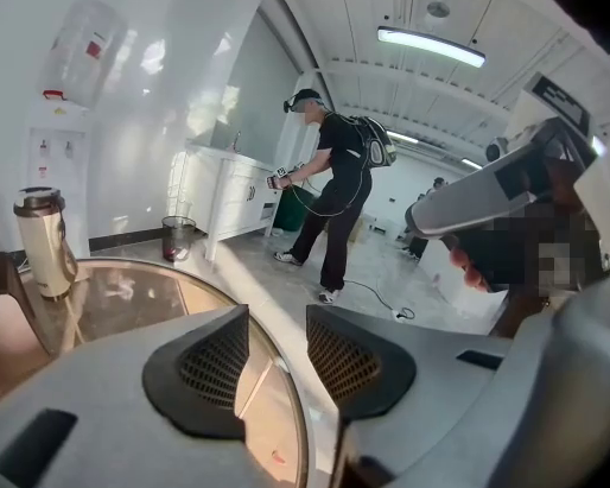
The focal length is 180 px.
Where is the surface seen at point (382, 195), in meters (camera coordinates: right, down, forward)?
(2.390, -1.422, 5.164)

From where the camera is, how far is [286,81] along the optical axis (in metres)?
1.963

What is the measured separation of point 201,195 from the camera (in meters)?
1.121

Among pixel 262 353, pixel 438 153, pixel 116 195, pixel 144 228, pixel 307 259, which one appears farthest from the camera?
pixel 438 153

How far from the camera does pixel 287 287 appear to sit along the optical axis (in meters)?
1.287

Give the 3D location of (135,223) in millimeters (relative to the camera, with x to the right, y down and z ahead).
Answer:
(-1182, -104, 930)

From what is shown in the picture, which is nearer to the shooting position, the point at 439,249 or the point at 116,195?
the point at 116,195

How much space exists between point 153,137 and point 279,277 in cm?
135.9

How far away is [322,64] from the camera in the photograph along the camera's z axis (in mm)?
2022

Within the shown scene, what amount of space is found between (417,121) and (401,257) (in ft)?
10.262

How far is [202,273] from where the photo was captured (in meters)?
1.057

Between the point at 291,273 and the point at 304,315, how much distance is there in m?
0.469

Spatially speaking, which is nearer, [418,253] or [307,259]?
[307,259]

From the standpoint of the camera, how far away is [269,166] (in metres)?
1.456

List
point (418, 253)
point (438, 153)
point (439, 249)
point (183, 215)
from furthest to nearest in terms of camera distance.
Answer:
1. point (438, 153)
2. point (418, 253)
3. point (439, 249)
4. point (183, 215)

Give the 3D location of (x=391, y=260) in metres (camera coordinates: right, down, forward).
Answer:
(1.391, 0.289, 2.831)

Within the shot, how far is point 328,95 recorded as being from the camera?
3.013 metres

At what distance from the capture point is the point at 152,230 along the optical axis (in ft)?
3.554

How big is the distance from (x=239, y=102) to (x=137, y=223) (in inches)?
61.12

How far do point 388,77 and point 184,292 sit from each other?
136.49 inches

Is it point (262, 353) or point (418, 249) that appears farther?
point (418, 249)

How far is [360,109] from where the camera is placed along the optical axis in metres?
3.553

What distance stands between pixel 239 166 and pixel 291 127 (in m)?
1.994
